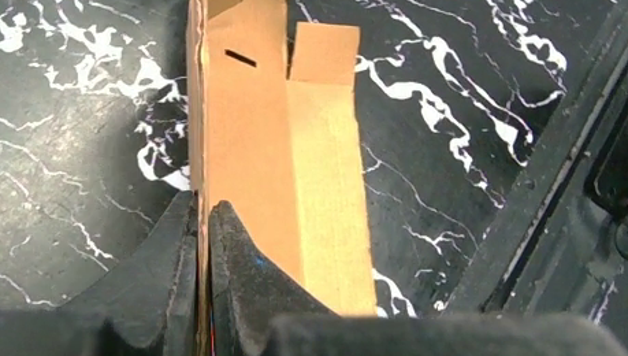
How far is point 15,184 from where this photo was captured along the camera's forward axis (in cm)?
30.7

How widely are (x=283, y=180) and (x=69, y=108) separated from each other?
0.133 m

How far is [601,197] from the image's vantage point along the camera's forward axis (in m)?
0.471

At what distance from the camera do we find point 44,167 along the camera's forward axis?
1.030ft

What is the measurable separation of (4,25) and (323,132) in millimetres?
204

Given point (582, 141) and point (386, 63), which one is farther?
point (582, 141)

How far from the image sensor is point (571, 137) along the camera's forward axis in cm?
47.6

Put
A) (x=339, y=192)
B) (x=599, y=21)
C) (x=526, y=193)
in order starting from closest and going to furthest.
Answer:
(x=339, y=192), (x=526, y=193), (x=599, y=21)

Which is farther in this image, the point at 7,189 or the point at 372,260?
the point at 372,260

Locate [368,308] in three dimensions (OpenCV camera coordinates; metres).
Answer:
(0.031, 0.079, 0.378)

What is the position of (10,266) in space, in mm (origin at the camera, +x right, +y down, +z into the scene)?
(-163, 48, 300)

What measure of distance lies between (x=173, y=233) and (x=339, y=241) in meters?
0.263

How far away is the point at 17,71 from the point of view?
12.37 inches

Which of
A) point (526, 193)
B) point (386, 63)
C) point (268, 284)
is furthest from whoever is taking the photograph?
point (526, 193)

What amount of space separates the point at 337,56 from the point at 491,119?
133 mm

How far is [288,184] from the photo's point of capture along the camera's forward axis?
0.359 meters

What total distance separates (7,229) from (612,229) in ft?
1.372

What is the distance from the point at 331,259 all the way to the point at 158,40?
6.71 inches

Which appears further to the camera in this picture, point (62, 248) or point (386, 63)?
point (386, 63)

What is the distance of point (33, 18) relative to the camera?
322 millimetres

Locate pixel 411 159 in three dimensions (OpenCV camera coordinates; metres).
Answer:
(0.063, -0.013, 0.414)

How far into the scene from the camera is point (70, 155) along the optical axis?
0.321 metres

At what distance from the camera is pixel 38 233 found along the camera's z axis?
0.309 meters
